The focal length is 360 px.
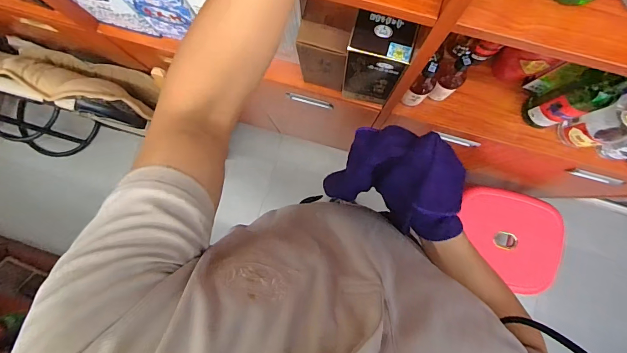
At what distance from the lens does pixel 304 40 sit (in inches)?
21.81

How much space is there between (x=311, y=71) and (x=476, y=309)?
1.566 feet

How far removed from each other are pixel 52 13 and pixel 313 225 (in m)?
0.77

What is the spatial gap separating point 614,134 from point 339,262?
0.64 meters

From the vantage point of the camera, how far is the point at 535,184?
145.3 centimetres

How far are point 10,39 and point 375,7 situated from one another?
1.16 metres

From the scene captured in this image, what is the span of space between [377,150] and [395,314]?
21.8 cm

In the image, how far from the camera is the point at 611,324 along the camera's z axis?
5.591 feet

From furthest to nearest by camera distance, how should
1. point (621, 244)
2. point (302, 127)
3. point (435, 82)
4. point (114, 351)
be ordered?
point (621, 244)
point (302, 127)
point (435, 82)
point (114, 351)

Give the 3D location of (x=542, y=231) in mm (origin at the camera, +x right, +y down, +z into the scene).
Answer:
(690, 164, 1087)

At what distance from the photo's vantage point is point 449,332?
263 millimetres

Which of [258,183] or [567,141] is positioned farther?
[258,183]

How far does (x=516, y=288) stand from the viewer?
112.0 centimetres

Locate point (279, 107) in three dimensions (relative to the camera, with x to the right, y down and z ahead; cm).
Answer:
(-13.3, -26.9, 142.1)

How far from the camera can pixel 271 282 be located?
0.866 ft

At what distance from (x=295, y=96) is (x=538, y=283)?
3.014ft

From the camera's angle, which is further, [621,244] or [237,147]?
[621,244]

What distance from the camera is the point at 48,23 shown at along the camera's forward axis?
83.6 centimetres

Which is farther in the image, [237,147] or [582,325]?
[582,325]

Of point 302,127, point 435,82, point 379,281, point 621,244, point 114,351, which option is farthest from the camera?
point 621,244

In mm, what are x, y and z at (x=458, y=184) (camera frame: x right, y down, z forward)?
(164, 9, 409)

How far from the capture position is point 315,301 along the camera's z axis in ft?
0.85

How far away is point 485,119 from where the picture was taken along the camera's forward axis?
0.74m
